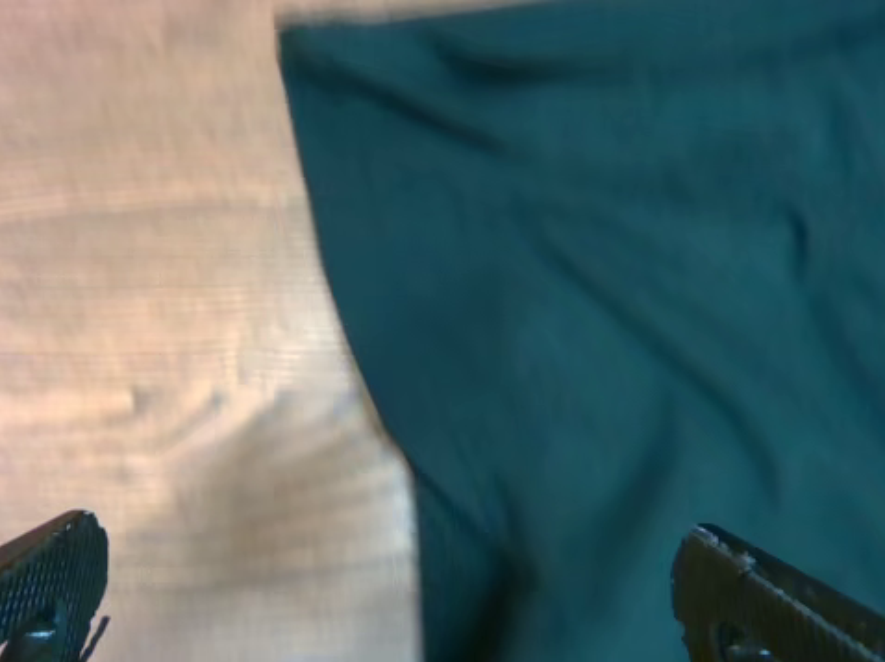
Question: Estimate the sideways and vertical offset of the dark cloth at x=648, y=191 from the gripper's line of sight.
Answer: Jog 4.5 inches to the right and 0.4 inches up.

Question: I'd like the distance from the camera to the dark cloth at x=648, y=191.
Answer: The camera is 10.7 inches from the dark cloth at x=648, y=191.

